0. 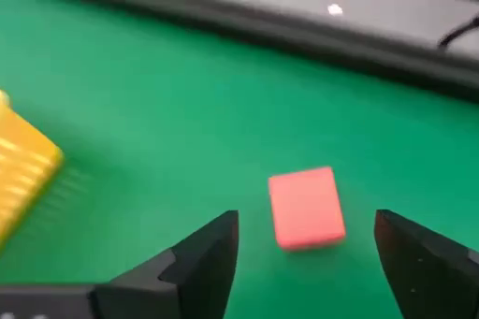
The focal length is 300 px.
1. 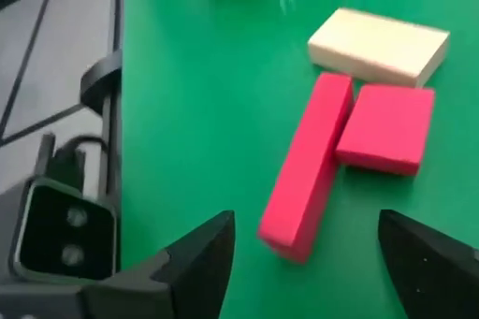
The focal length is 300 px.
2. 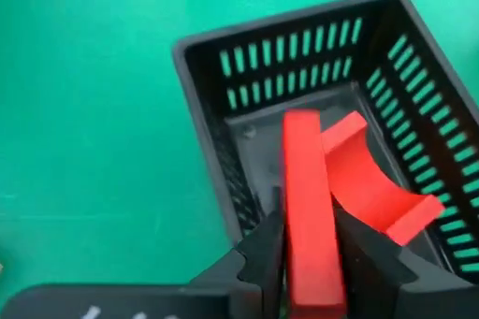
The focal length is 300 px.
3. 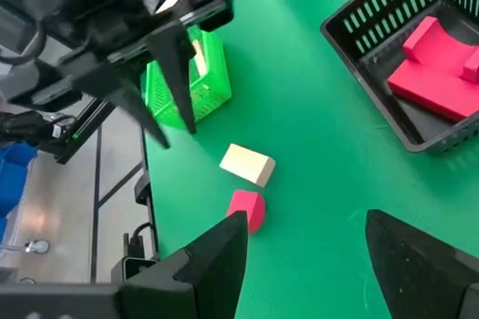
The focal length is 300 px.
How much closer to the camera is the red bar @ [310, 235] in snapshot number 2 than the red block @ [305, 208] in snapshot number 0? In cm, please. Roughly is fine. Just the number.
4
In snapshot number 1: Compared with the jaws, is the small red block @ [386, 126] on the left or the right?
right
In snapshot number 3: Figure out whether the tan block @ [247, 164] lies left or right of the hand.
left
